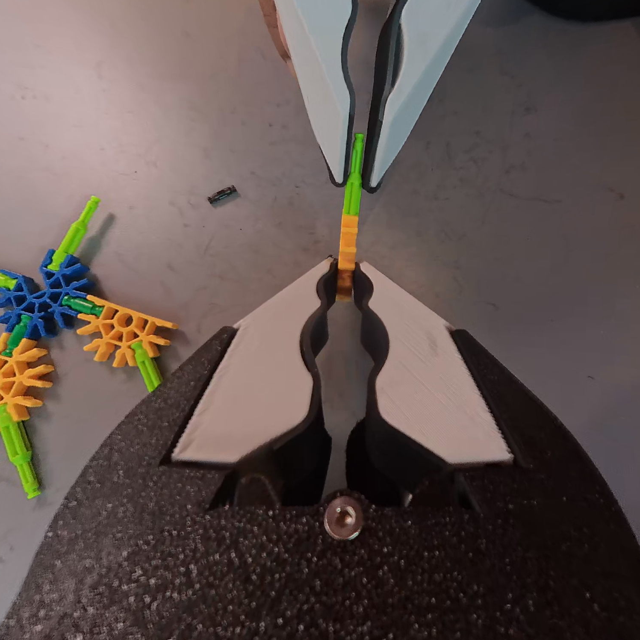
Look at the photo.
How far away from the viewer does the green rod at 355,177 sit? (Unit: centimetres) Leave out the unit. -> 12.2
How far away from the viewer does the surface at 349,214 sit? (Unit: centimetres) Leave out the unit. -> 12.6
How far away from the viewer does the orange connector at 347,244 sit? (Unit: centimetres) Leave out the unit. -> 12.4
How far away from the viewer does the surface at 72,543 sit? (Unit: centimetres) Leave out the unit. -> 5.8
How far away from the viewer does the grey tabletop at 517,244 sit? (Unit: centimetres) Leave out the unit. -> 16.9
How far away from the viewer does the surface at 142,325 sit? (Unit: centimetres) Leave out the unit. -> 15.6
